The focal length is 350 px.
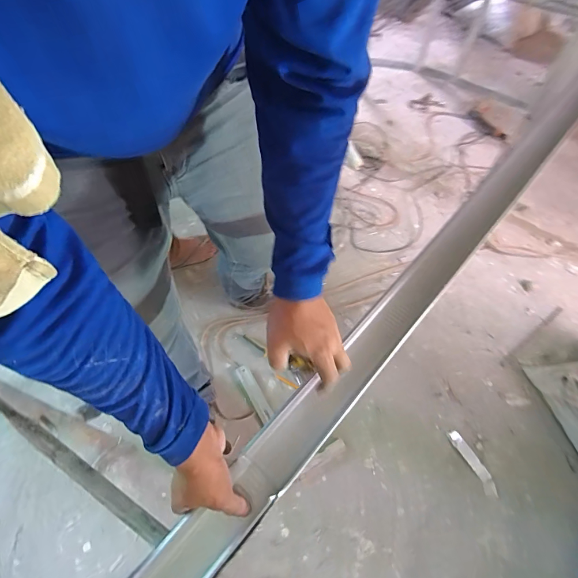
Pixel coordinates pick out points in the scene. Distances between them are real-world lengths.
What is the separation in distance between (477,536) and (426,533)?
0.13m

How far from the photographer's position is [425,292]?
0.64 m

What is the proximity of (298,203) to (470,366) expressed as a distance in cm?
92.7

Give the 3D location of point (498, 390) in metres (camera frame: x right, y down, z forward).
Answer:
(0.609, 0.294, 1.030)

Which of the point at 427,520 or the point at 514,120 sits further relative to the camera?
the point at 514,120

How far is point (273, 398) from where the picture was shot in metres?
1.02

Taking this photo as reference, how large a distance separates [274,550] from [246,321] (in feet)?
1.98

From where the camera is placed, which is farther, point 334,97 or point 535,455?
point 535,455

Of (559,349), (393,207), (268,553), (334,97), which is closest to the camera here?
(334,97)

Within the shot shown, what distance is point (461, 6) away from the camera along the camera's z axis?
6.131 feet

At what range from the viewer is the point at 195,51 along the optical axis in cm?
24.5

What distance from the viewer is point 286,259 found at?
1.324 feet

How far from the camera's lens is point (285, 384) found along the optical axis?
3.441 feet

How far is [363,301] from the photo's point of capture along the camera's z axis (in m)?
1.20

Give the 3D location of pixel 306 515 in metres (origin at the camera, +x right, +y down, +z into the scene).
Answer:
(0.043, 0.568, 0.890)

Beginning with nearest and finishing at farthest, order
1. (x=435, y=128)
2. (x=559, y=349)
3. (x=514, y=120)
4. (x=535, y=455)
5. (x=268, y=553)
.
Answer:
(x=268, y=553) → (x=535, y=455) → (x=559, y=349) → (x=435, y=128) → (x=514, y=120)

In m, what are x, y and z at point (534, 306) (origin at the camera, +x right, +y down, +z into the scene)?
(0.811, 0.056, 1.172)

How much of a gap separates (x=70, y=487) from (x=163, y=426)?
777 millimetres

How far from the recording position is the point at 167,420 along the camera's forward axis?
0.36 metres

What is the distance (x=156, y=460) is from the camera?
928 mm

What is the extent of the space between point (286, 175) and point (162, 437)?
297 millimetres

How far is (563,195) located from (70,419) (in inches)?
73.19

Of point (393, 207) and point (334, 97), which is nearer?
point (334, 97)
